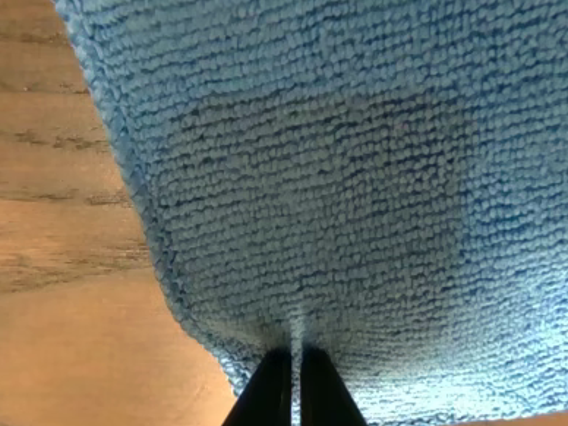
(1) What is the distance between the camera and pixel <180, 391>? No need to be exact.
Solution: 101 mm
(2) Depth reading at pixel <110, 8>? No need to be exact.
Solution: 61 mm
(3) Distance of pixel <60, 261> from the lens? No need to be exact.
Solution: 85 mm
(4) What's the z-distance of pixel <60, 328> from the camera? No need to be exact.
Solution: 93 mm
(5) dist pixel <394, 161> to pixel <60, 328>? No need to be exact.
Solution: 71 mm
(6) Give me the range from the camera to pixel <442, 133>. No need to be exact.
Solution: 68 mm
